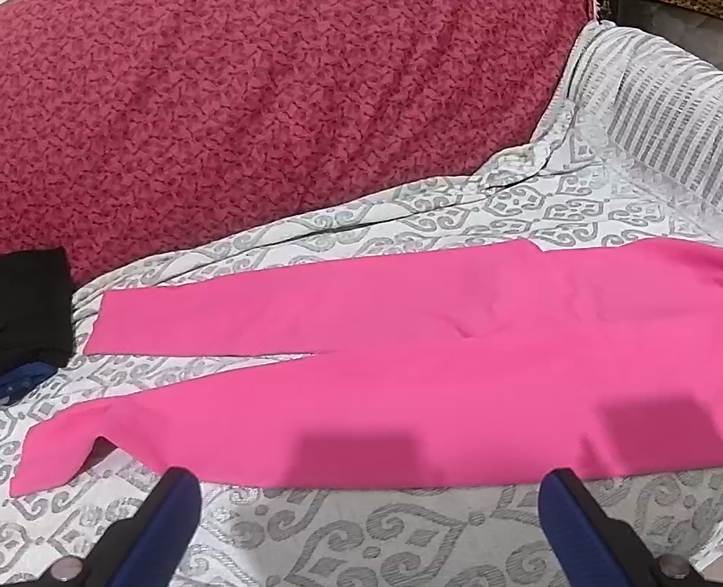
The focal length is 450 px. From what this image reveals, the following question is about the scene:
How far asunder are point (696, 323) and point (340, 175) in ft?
1.61

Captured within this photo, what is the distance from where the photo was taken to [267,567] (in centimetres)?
25.3

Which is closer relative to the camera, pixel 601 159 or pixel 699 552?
pixel 699 552

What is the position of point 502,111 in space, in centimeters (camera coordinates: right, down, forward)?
(21.8, -29.4, 65.3)

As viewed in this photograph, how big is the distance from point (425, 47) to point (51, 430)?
2.180ft

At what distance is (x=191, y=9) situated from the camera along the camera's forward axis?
0.47 meters

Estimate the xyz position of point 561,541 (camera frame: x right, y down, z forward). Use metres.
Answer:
(0.048, 0.057, 0.088)

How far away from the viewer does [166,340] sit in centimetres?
49.2

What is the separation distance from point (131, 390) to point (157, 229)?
24.8cm

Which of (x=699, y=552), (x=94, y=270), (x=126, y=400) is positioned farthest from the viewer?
(x=94, y=270)

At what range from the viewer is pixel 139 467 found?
337mm

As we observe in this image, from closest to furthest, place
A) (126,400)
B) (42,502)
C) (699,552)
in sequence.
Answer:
(699,552)
(42,502)
(126,400)

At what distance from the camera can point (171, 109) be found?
0.52 metres

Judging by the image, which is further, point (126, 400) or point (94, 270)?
point (94, 270)

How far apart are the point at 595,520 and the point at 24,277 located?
67.4 centimetres

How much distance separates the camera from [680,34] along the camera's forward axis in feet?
2.11

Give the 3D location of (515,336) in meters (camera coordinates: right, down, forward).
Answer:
(0.144, 0.038, 0.405)

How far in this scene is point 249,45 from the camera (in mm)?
515

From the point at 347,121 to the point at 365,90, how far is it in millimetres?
51

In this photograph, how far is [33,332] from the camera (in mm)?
465

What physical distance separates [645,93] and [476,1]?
287 millimetres

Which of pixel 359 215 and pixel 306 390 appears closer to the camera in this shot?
pixel 306 390

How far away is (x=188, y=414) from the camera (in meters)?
0.38
